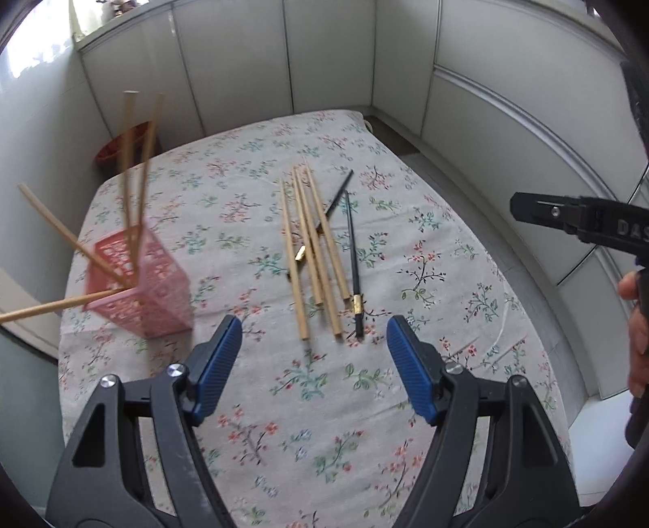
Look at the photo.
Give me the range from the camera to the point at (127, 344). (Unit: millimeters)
I'd estimate 214 millimeters.
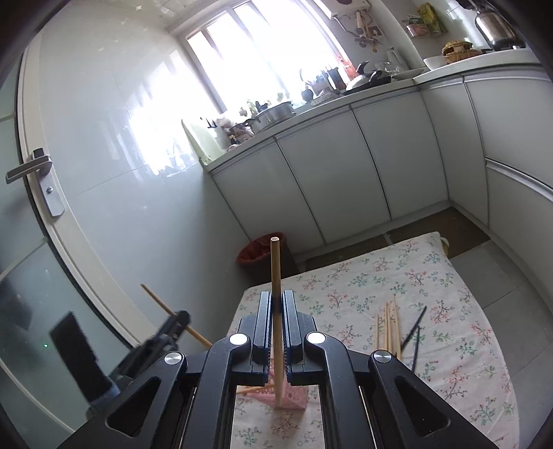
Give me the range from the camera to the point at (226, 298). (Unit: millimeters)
I'd estimate 874 millimeters.
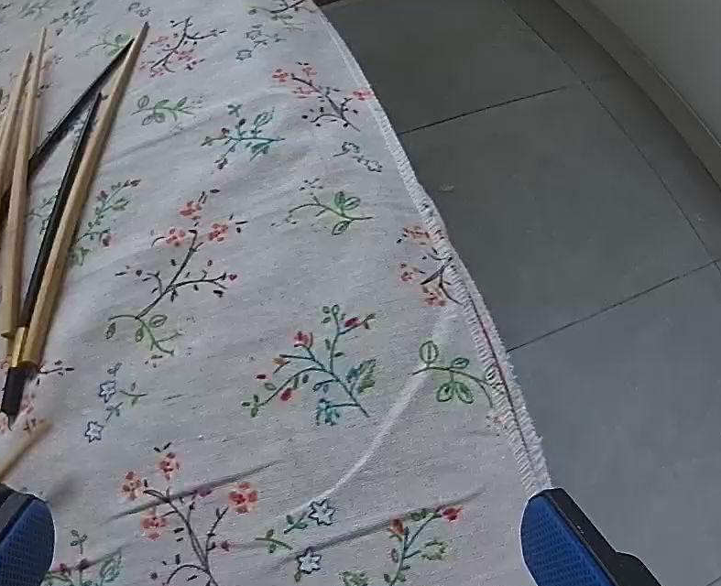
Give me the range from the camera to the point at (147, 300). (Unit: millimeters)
I'd estimate 231 millimeters.
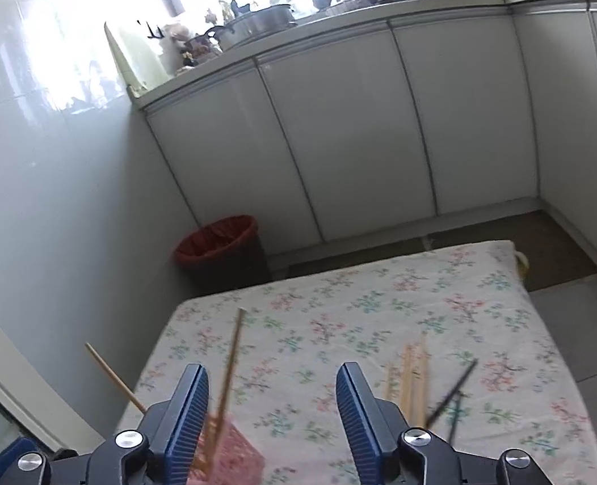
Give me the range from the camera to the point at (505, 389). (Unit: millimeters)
I'd estimate 308 millimeters.
